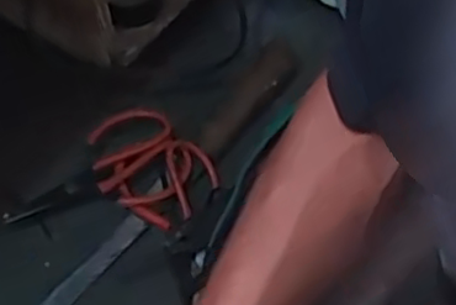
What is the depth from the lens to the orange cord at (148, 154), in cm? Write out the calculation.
Edge pixels: (93, 130), (190, 218)
Real size across the line of sight ≈ 11.8 cm
Size in pixels = √((190 - 93)² + (218 - 130)²) = 131 px
Focal length ≈ 760 px
Depth = focal length × real size / size in pixels = 760 × 11.8 / 131 = 68.5 cm
